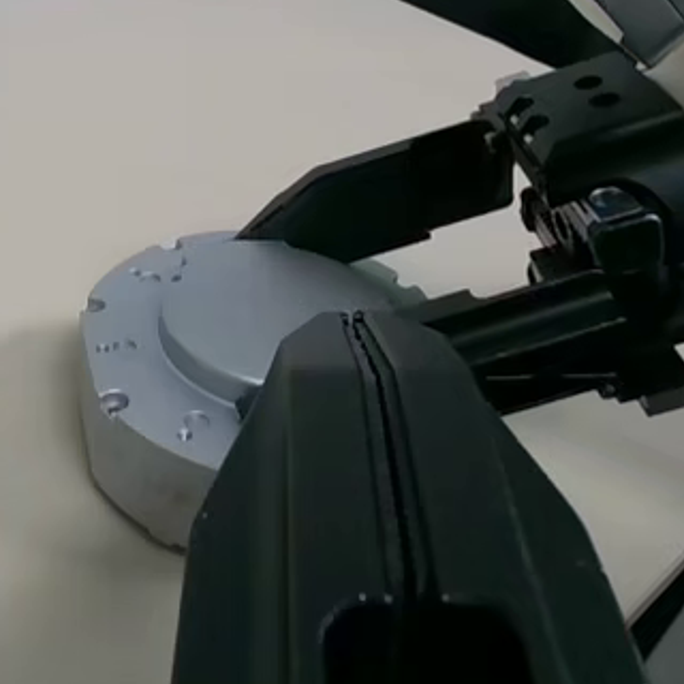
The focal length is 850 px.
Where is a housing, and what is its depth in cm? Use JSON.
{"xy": [157, 362], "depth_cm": 18.5}
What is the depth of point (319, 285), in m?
0.20
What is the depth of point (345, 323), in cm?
9.0
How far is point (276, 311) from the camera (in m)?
0.19
